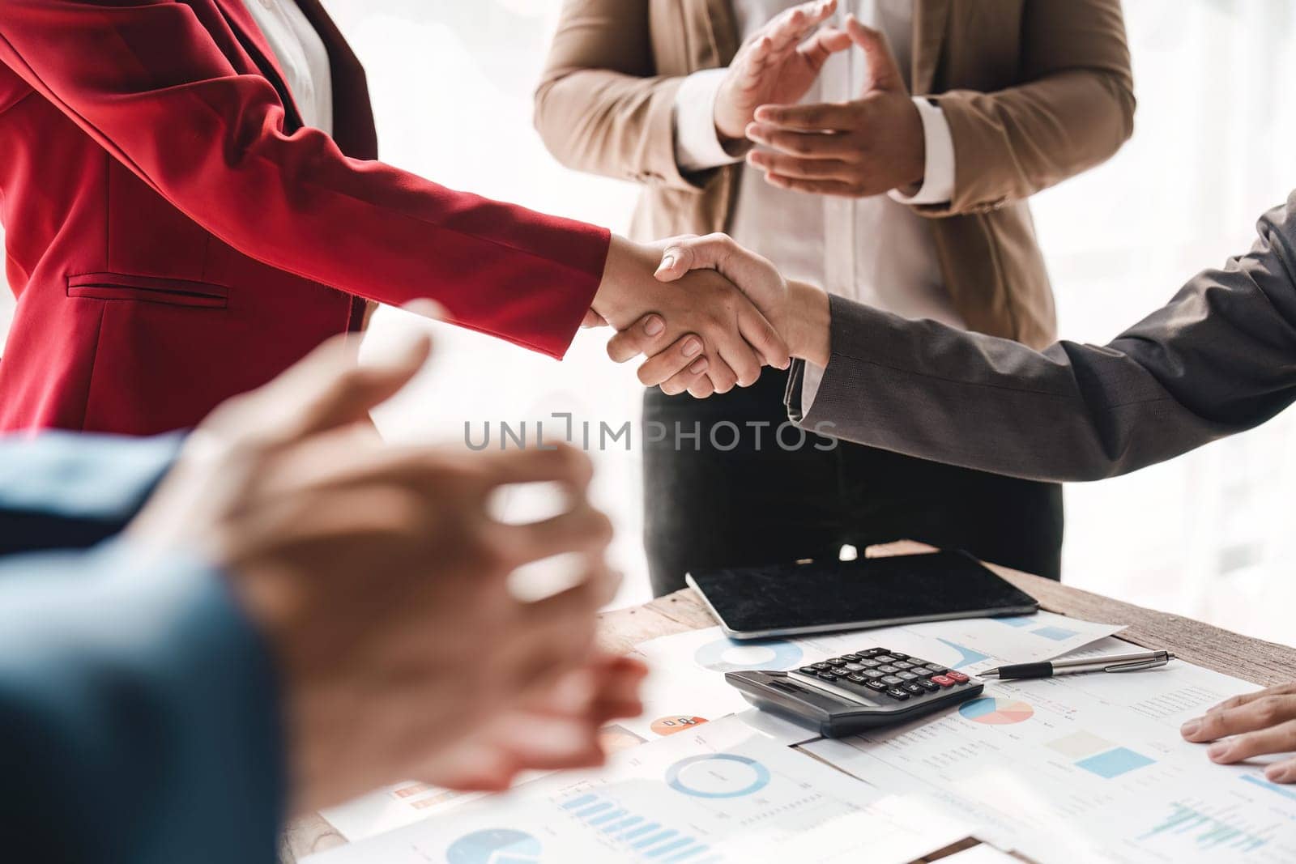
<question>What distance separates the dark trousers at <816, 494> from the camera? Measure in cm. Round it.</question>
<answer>Roughly 129 cm</answer>
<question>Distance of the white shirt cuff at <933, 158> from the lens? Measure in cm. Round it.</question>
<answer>Roughly 128 cm</answer>
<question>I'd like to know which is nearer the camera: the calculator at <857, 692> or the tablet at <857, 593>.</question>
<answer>The calculator</answer>
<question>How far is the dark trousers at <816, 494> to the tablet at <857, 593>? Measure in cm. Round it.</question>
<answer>Roughly 27 cm</answer>
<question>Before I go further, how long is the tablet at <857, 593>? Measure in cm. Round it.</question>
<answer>Roughly 23 cm</answer>
